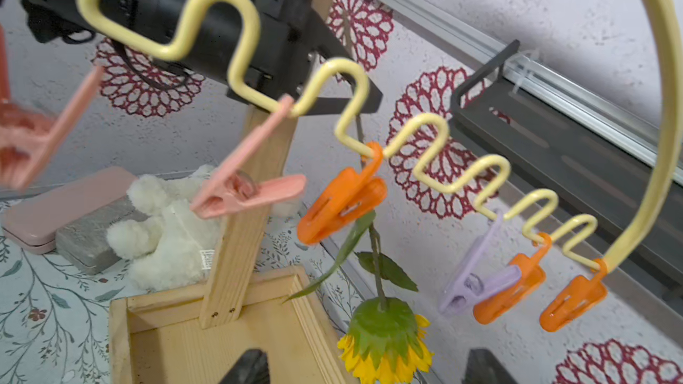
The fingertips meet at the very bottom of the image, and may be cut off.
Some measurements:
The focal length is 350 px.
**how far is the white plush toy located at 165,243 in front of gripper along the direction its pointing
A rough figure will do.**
About 12 in.

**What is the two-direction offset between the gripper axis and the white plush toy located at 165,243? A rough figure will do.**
10 in to the left and 8 in down.

